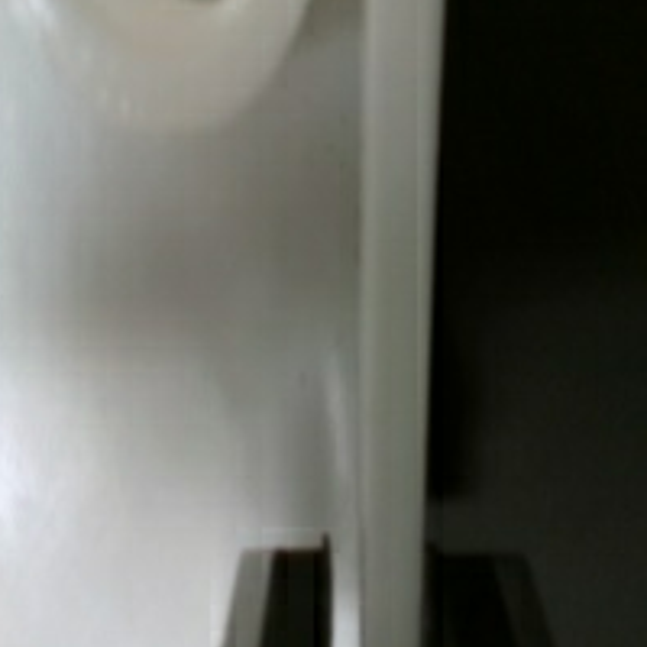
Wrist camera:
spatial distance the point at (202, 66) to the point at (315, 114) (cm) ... 1.7
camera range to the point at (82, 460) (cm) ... 9.1
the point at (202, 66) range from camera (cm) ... 7.5
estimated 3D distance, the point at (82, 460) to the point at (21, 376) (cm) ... 1.2
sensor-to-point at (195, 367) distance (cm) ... 8.6
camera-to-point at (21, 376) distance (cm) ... 8.7
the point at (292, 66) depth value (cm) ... 7.6
